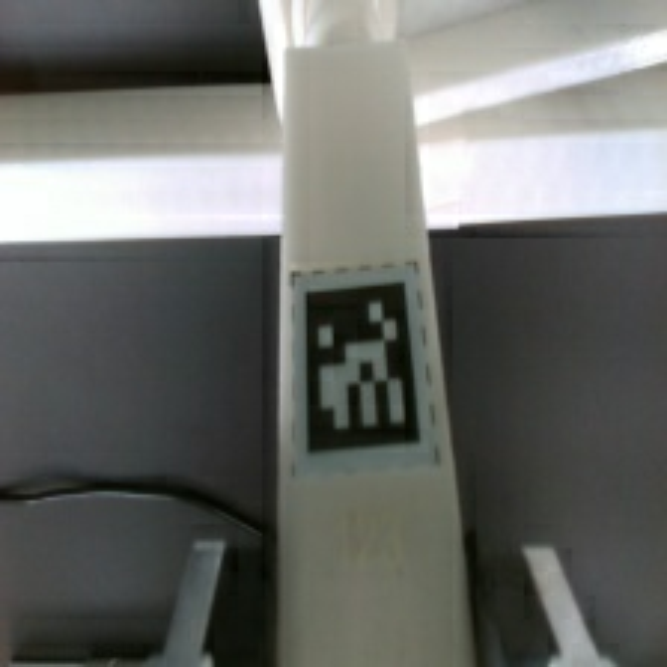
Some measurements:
[request] how far away is pixel (61, 528) from the camera in this shot
I need it in cm. Roughly is fine.
[reply] 31 cm
[request] What's the depth of pixel (61, 486) in this frame? I need it in cm. Roughly is fine.
[reply] 30 cm
[request] How far into the scene is pixel (102, 507), counting from the camera? I need it in cm. Roughly is fine.
[reply] 30 cm
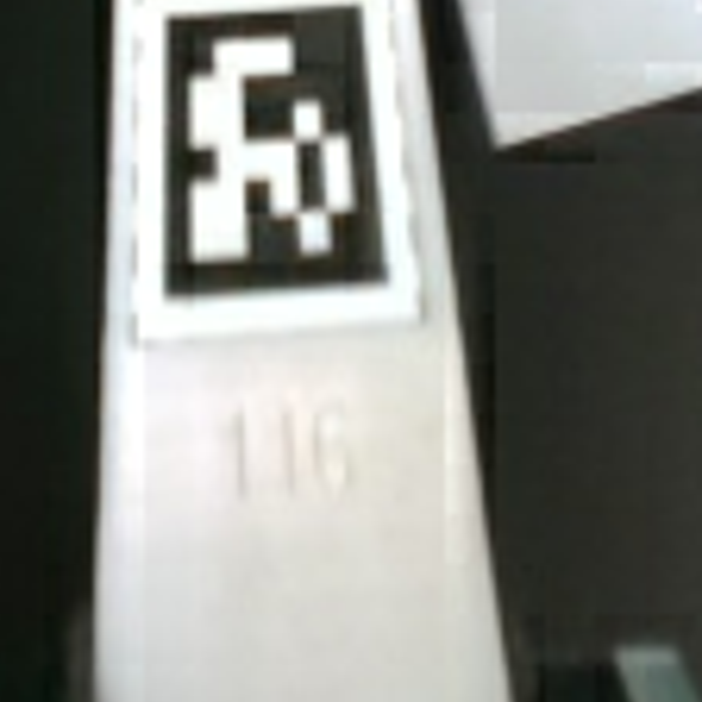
[request] how far away is pixel (617, 416) from the camera in this shot
I need it in cm. Roughly is fine.
[reply] 19 cm
[request] What's the depth of pixel (84, 341) in this frame? I need it in cm. Roughly is fine.
[reply] 19 cm
[request] How far into the scene is pixel (9, 611), counting from the camera? I need it in cm. Roughly is fine.
[reply] 17 cm
